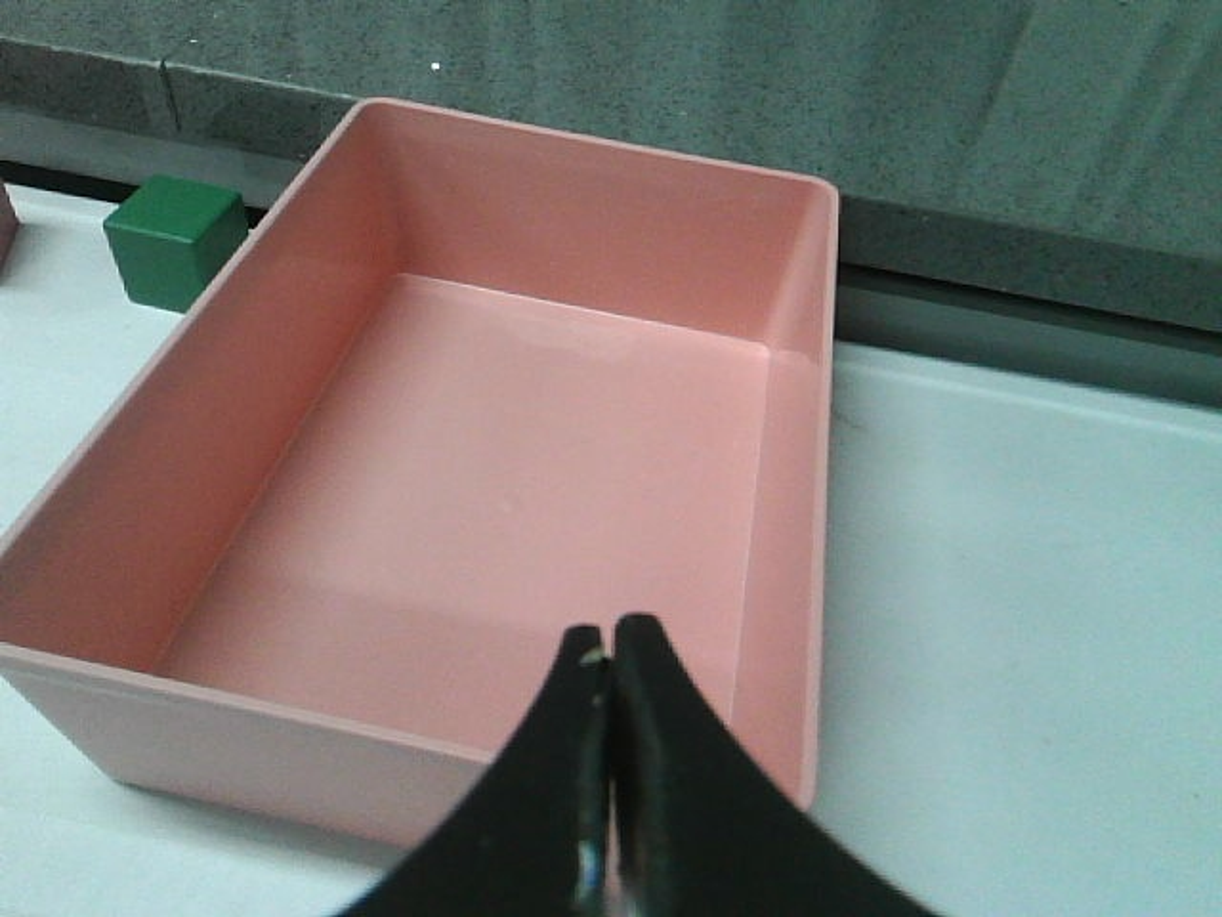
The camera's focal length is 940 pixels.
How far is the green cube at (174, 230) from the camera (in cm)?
48.4
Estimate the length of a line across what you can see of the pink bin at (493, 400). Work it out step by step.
True size ~ 24.5 cm
Edge pixels: (73, 458), (823, 490)
Apparent size = sqrt((823 - 73)**2 + (490 - 458)**2) = 751 px
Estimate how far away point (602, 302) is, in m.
0.526
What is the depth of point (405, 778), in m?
0.266
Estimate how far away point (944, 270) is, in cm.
48.6
